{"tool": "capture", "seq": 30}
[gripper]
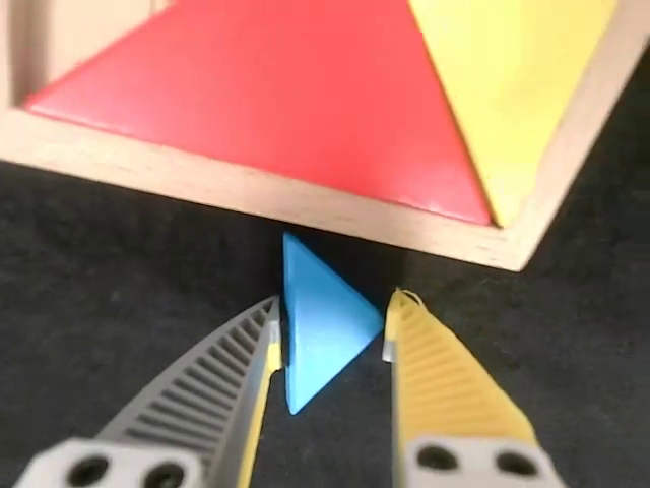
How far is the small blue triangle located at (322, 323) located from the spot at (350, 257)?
Just about 0.7 in.
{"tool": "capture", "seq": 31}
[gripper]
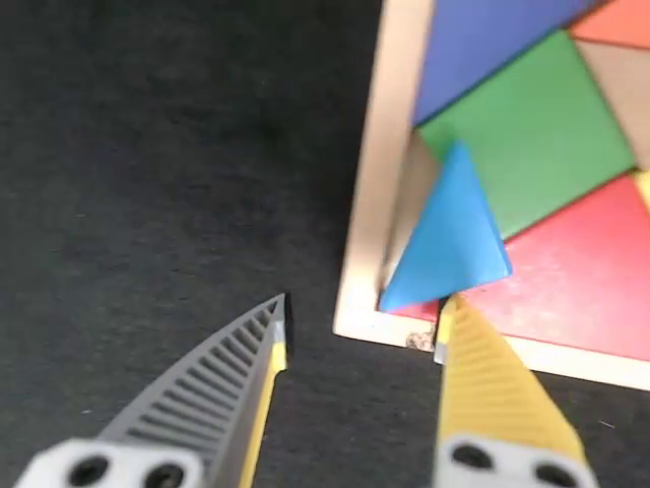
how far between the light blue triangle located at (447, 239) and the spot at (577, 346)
2.1 in
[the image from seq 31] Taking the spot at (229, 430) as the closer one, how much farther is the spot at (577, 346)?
It's 1.8 in deeper.
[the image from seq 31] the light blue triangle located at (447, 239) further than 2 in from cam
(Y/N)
Y
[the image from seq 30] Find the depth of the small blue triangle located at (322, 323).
Around 4.5 in.
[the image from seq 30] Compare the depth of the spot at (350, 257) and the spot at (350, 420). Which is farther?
The spot at (350, 420) sits farther back.
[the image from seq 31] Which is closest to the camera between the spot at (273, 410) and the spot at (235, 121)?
Should be the spot at (235, 121).
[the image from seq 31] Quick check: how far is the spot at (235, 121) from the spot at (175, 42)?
roughly 0.9 in
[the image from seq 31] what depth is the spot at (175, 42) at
4.4 in from the camera.
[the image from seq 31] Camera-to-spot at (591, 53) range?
3.9 in or so.
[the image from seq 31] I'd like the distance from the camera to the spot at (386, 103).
4.3 in.
